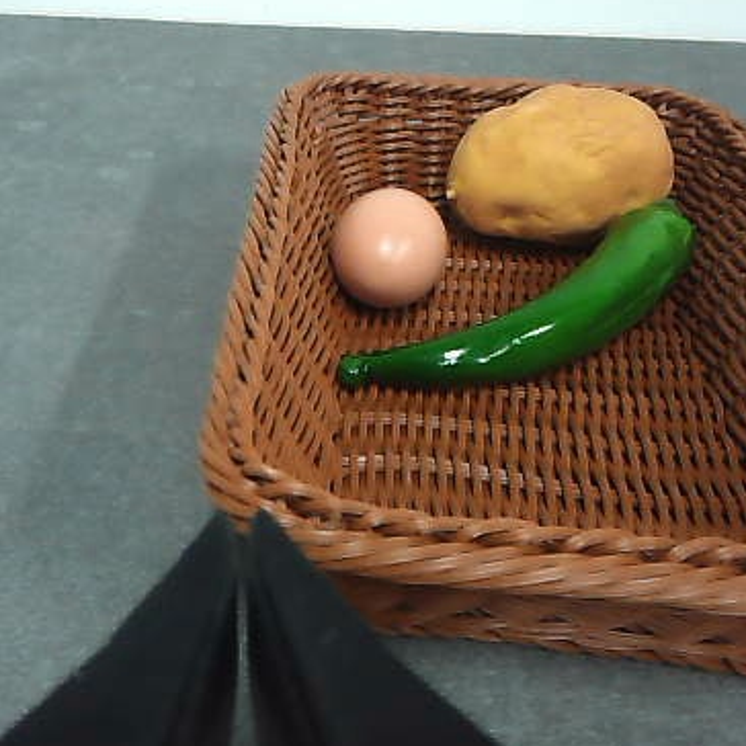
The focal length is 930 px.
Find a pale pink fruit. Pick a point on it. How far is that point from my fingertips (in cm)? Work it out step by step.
Where the fingertips would meet: pixel (250, 540), depth ~ 12.3 cm
Pale pink fruit: pixel (390, 246), depth ~ 33.6 cm
Forward = object depth - fingertip depth = 33.6 - 12.3 = 21.3 cm
Right of the fingertips ~ 5.2 cm
Down from the fingertips ~ -5.5 cm
Distance = sqrt(forward**2 + right**2 + down**2) = sqrt(21.3**2 + 5.2**2 + (-5.5)**2) = 22.6 cm
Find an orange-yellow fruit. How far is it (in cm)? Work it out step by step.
Position in the image: (560, 164)
Opposite edges: (451, 162), (673, 162)
Apparent size = 673 - 451 = 222 px
Actual size ~ 8.6 cm
Depth = focal length * actual size / apparent size = 930 * 8.6 / 222 = 36.0 cm
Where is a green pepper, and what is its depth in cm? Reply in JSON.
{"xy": [537, 320], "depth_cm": 31.2}
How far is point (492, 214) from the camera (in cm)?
38.3
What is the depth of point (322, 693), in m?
0.079
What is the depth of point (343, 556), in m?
0.196
